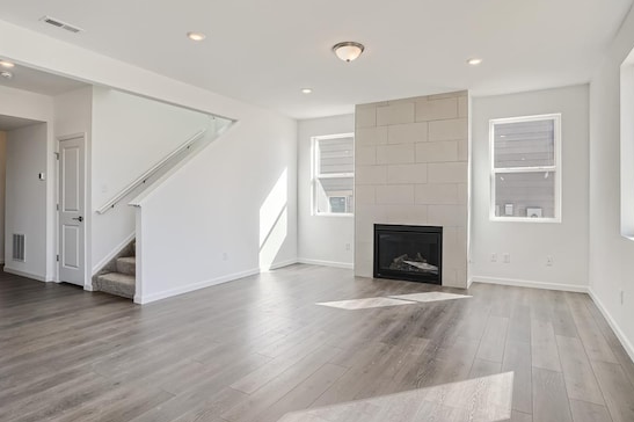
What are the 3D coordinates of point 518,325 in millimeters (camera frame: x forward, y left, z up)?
(3542, -1959, -1107)

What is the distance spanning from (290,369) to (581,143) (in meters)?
4.70

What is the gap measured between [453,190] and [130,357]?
4.28 metres

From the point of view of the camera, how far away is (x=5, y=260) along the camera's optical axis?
6228 millimetres

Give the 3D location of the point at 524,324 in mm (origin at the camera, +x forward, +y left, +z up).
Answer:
(3576, -2034, -1106)

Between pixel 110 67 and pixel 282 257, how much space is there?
4.02 meters

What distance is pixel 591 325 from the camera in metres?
3.53

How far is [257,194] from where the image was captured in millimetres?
6006

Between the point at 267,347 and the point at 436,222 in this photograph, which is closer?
the point at 267,347

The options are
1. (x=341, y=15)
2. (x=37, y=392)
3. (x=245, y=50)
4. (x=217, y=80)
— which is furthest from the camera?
(x=217, y=80)

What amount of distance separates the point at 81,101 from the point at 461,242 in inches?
222

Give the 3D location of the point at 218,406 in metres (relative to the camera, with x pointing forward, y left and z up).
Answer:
(2.15, 0.58, -1.15)

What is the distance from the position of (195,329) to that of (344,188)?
3919 millimetres

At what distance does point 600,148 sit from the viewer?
12.6 ft

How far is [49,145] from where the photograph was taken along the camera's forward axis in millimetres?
5373

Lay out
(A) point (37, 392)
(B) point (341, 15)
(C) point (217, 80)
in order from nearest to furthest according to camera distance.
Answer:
(A) point (37, 392) < (B) point (341, 15) < (C) point (217, 80)

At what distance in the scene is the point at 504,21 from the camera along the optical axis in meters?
2.98

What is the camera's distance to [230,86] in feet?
15.5

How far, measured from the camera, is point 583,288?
15.6 ft

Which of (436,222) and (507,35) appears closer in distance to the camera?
(507,35)

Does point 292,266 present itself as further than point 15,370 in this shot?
Yes

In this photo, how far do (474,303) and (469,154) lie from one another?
6.78 feet

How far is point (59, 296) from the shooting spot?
14.9 feet
